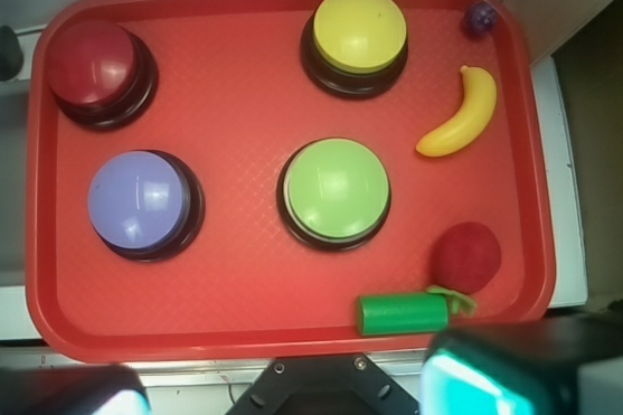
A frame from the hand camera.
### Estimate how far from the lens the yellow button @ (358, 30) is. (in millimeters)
270 mm

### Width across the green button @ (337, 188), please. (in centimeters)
7.4 cm

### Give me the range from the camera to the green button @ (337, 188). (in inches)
10.1 in

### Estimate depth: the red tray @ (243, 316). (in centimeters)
28.7 cm

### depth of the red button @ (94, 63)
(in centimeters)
26.7 cm

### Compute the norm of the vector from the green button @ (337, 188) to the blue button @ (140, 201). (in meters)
0.138 m

